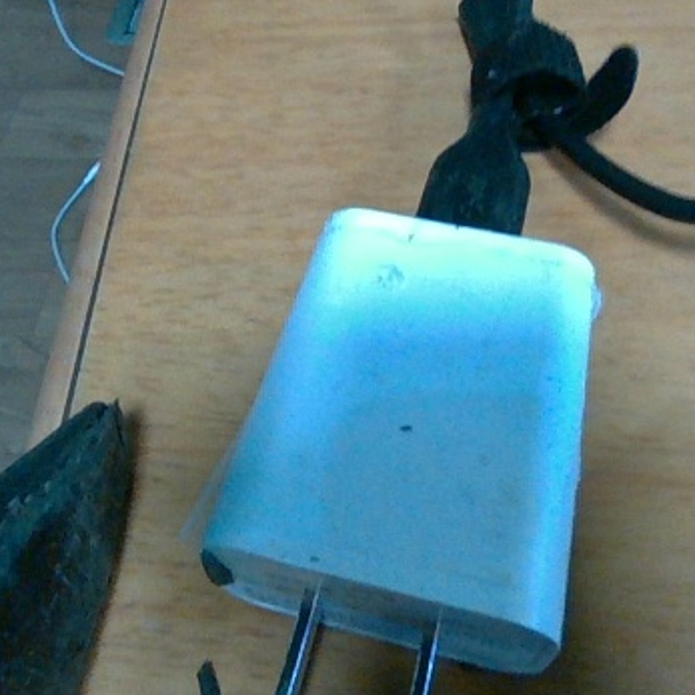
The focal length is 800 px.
Work out how far the gripper fingertips are from the charger located at column 397, row 491.
18 mm
